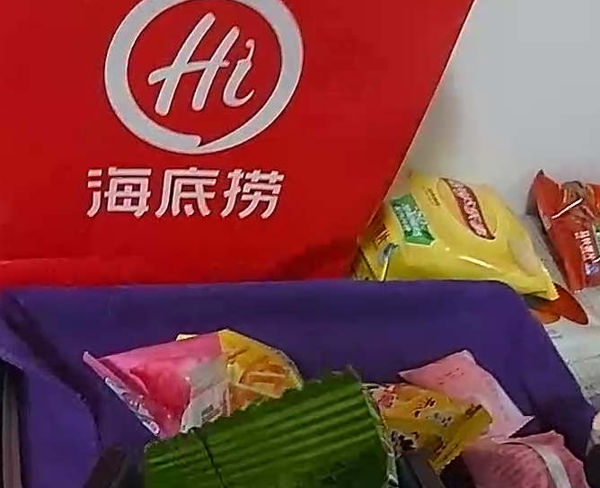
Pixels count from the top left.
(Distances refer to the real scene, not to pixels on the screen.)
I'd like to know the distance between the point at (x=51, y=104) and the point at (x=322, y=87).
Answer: 11.9 cm
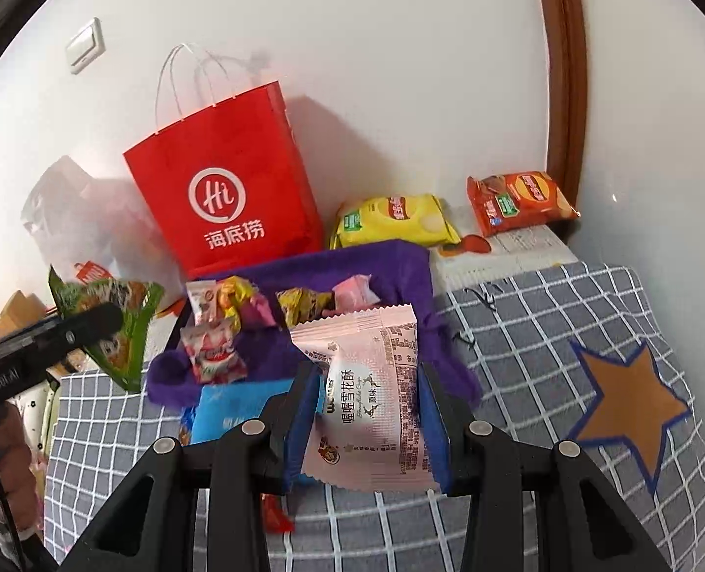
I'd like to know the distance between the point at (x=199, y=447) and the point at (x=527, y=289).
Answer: 37.3 cm
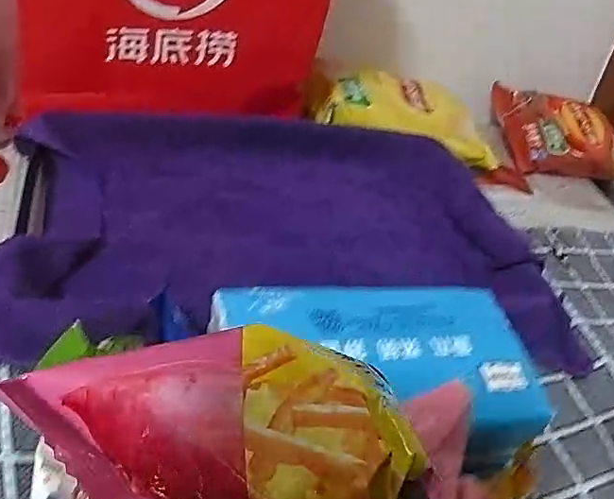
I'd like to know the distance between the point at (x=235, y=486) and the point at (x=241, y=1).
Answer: 37.8 cm
